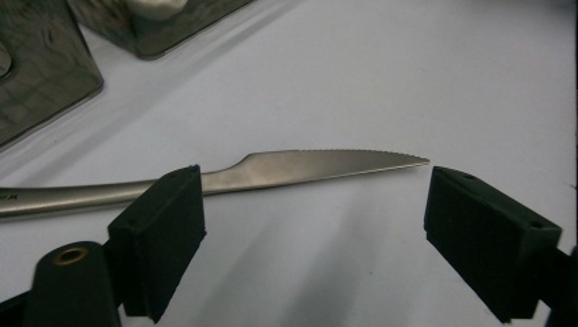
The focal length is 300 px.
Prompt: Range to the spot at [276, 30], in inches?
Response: Roughly 9.2 inches

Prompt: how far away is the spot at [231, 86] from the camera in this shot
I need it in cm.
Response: Roughly 18.9 centimetres

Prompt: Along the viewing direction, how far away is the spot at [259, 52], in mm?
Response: Roughly 214 millimetres

